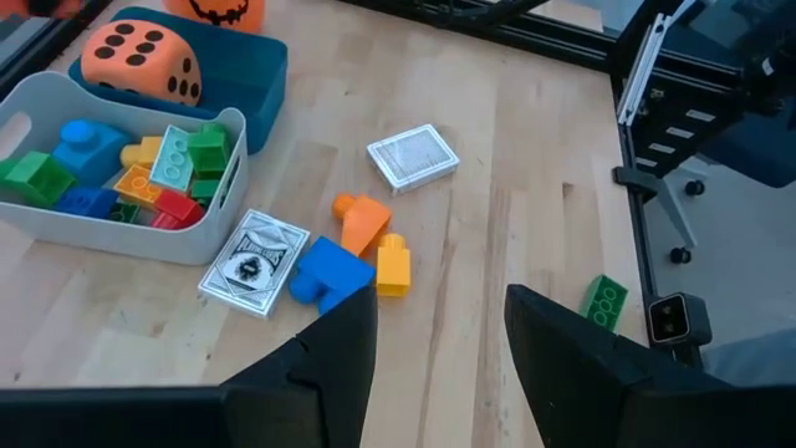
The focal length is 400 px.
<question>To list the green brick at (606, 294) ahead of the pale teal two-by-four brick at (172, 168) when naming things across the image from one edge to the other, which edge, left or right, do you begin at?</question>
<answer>right</answer>
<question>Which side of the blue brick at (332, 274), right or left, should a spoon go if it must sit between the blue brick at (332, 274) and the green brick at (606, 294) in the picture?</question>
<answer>right</answer>
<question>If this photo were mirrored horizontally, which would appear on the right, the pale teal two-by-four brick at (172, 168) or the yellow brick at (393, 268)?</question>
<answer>the pale teal two-by-four brick</answer>
